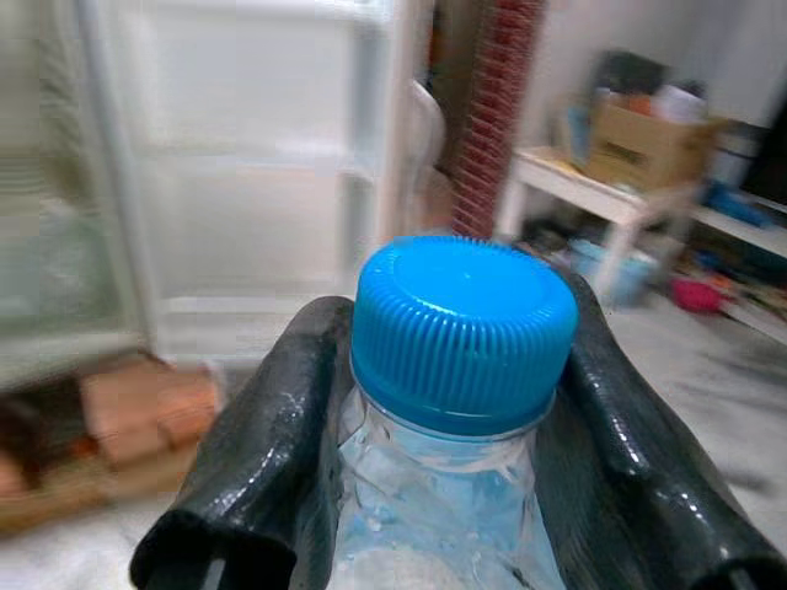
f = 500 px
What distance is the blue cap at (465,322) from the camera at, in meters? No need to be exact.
0.06 m

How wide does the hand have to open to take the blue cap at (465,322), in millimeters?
29 mm

